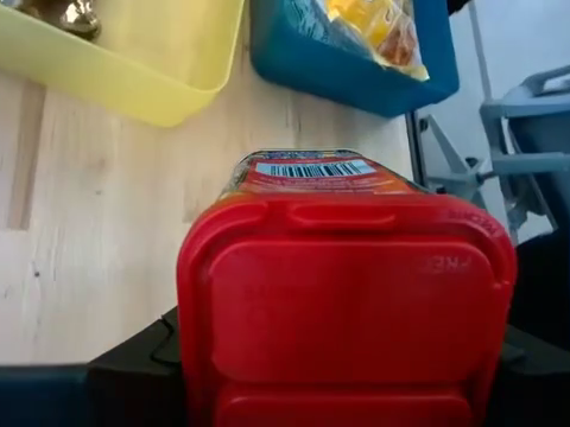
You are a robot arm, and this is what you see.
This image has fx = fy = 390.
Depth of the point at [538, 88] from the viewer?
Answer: approx. 124.1 centimetres
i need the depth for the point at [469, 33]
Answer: approx. 223.2 centimetres
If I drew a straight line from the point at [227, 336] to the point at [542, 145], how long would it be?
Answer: approx. 136.0 centimetres
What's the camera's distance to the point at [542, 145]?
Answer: approx. 114.8 centimetres
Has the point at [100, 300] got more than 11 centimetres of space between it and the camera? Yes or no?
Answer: yes
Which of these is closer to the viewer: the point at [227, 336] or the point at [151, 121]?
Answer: the point at [227, 336]
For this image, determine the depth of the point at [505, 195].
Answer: approx. 130.6 centimetres
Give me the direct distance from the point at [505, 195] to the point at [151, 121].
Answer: approx. 134.1 centimetres
